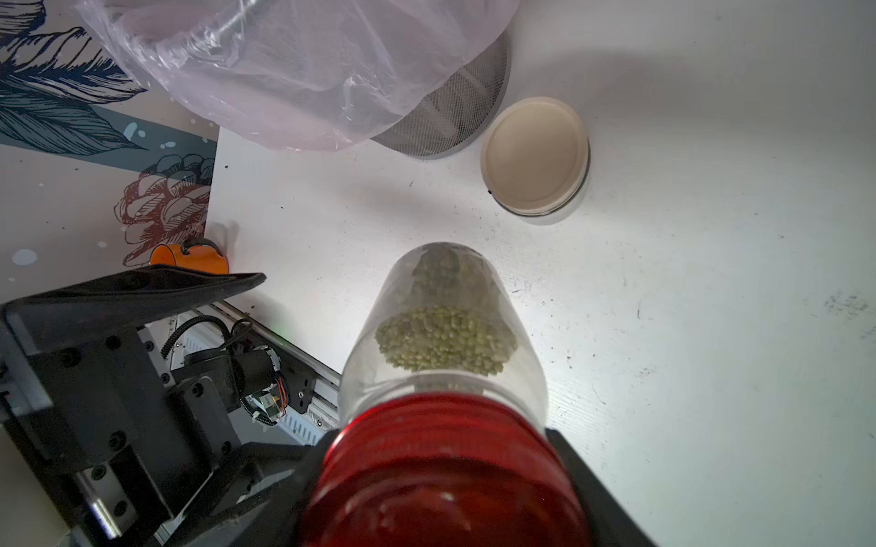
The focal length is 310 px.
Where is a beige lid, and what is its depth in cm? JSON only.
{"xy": [534, 156], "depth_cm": 23.4}
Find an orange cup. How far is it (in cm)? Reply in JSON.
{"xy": [199, 255], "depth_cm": 52.3}
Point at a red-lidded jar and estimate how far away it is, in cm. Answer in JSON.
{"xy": [436, 445], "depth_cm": 5.7}
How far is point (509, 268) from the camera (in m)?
0.359
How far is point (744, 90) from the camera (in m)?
0.269
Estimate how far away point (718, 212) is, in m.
0.279
